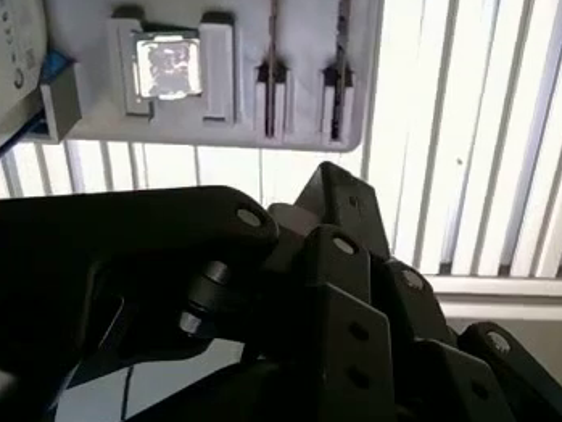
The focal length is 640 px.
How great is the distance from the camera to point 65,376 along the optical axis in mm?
74

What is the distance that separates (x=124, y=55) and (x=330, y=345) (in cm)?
29.0

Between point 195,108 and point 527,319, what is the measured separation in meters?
0.268

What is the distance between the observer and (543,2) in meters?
0.329

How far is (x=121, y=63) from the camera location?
0.344m

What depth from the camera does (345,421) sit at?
7.3 centimetres

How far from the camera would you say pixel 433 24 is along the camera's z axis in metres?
0.339

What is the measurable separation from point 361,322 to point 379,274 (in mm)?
32

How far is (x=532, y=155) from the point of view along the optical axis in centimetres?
37.5

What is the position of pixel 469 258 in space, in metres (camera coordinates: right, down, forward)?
(0.124, 0.031, 0.414)

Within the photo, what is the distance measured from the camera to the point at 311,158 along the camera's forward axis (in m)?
0.383

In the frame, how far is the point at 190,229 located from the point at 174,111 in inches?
10.65

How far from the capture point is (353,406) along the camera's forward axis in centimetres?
7.6

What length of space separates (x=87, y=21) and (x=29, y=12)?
1.19 inches

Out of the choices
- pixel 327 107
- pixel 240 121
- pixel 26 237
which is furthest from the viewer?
pixel 240 121

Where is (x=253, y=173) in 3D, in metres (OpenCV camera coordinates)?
(-0.016, -0.023, 0.390)

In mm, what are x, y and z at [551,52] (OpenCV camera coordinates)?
(149, -87, 342)

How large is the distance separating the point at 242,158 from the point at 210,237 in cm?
28.5

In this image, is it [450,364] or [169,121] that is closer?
[450,364]

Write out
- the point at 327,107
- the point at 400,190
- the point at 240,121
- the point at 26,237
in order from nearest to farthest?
1. the point at 26,237
2. the point at 327,107
3. the point at 240,121
4. the point at 400,190

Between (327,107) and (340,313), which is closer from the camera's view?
(340,313)

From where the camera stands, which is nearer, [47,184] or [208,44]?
[208,44]

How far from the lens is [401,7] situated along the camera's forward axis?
1.098ft
